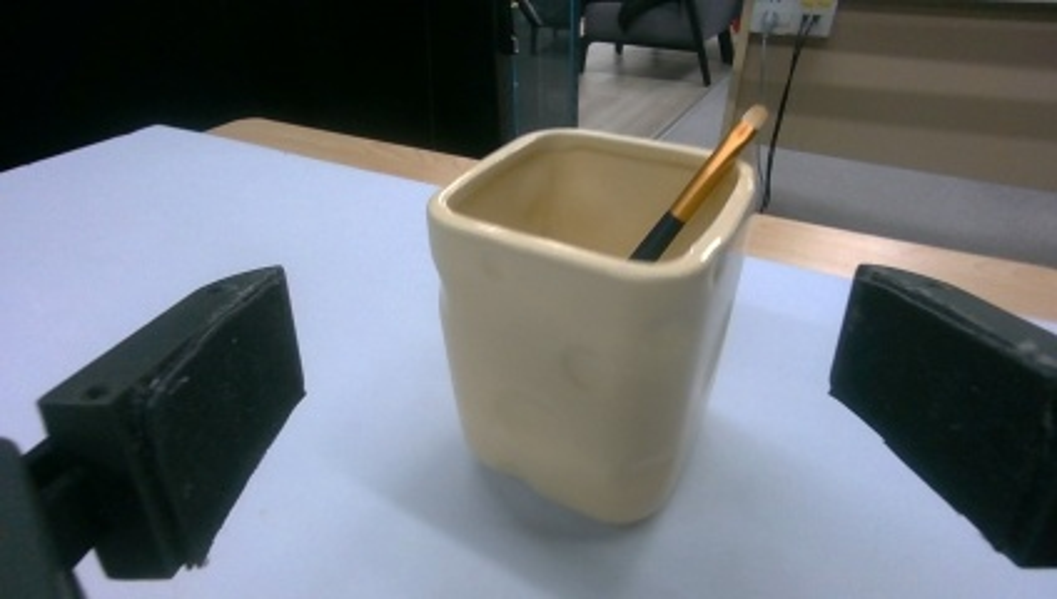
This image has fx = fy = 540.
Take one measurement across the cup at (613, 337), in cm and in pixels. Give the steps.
True size ~ 14.1 cm
Endpoints: (591, 130), (633, 522)
Size in the image = sqrt((633 - 591)**2 + (522 - 130)**2) = 394 px
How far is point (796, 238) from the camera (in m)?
0.39
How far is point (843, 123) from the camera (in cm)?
130.2
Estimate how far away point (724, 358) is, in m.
0.26
